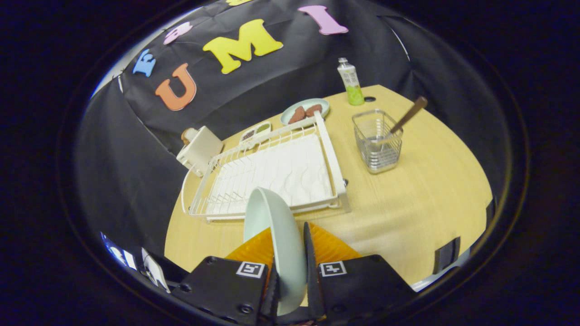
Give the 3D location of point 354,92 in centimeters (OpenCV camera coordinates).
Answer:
(20.2, -28.9, 40.0)

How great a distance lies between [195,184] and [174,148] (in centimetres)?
56.1

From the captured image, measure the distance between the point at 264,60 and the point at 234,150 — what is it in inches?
20.34

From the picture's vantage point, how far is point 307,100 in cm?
57.3

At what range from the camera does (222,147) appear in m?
0.65

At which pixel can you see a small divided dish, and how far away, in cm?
[256, 132], 60.5 cm

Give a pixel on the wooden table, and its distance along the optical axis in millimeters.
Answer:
(408, 203), 190 millimeters

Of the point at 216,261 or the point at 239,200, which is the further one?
the point at 239,200

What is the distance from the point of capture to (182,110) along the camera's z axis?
62.0 cm

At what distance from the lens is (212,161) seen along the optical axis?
1.449 ft

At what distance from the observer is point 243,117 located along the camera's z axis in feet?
2.41

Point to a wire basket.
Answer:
[377, 141]

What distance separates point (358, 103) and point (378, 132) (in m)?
0.24

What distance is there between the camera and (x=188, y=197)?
0.53 meters

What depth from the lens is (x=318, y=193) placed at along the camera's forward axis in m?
0.28

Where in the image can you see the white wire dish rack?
(276,174)

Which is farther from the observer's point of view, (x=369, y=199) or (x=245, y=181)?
(x=245, y=181)

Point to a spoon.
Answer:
(406, 117)

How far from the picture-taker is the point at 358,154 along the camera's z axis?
0.32 meters

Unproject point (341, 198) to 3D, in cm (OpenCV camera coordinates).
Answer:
(6.5, 4.9, 18.9)

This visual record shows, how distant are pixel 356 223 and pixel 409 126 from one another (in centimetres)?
33.4

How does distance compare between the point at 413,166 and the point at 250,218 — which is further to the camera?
the point at 413,166

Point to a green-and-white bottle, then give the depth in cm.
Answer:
(351, 82), 37.0 cm
